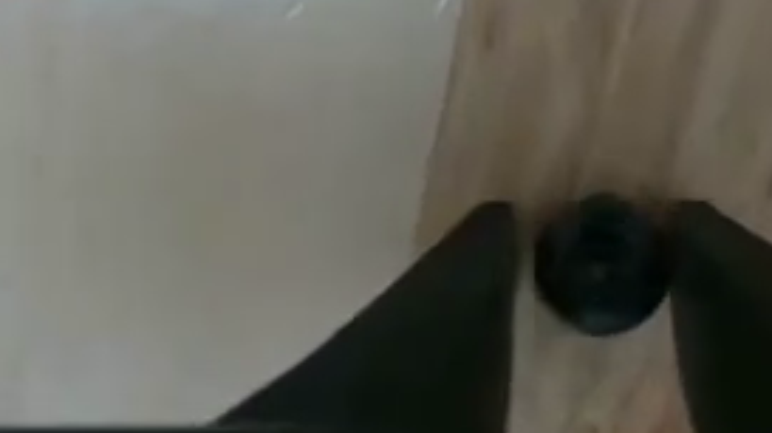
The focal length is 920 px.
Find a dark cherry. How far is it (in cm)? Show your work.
Pixel: (595, 261)
Opposite edges: (603, 193), (603, 335)
Apparent span = 335 − 193 = 142 px
Physical span ≈ 1.5 cm
Depth = focal length × physical span ÷ apparent span = 920 × 1.5 ÷ 142 = 9.7 cm
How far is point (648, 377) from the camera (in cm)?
11.0
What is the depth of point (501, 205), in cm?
10.4
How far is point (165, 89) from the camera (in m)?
0.099
